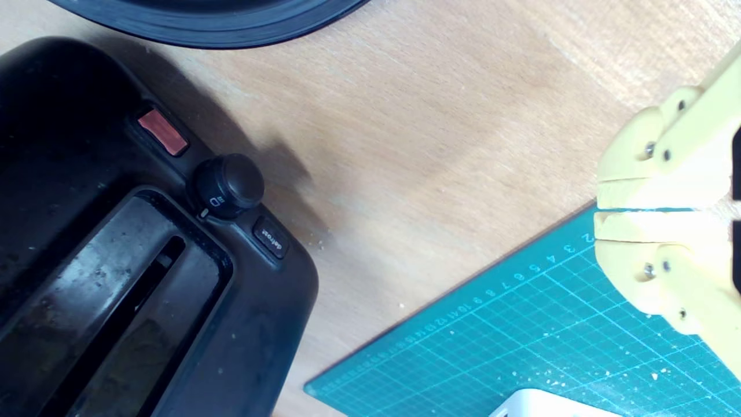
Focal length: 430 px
Prompt: Test: the round knob width greater than 0.7 inches? Write 1 for yes and 0 for no.
Response: 1

